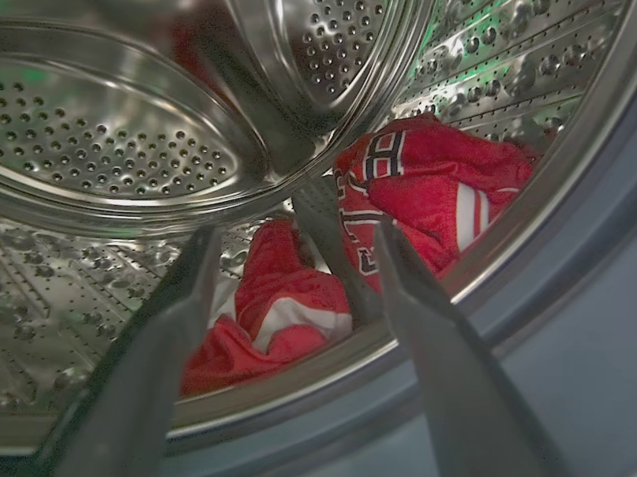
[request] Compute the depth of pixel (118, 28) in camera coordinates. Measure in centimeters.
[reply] 32.8
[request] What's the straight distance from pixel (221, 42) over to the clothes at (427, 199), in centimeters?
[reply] 25.8
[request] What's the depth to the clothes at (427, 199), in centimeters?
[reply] 25.0
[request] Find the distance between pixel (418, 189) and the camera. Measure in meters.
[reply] 0.254
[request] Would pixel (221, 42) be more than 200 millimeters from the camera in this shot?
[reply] yes
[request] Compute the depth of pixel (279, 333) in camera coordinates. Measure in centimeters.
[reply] 23.8
